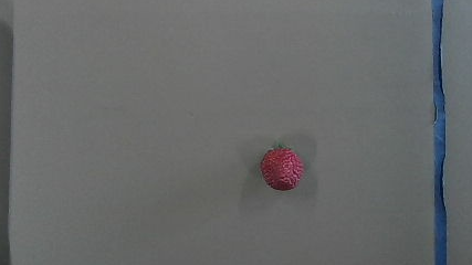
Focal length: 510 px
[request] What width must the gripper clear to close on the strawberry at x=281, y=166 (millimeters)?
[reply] Roughly 30 millimeters.
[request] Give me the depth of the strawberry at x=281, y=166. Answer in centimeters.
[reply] Roughly 36.4 centimeters.
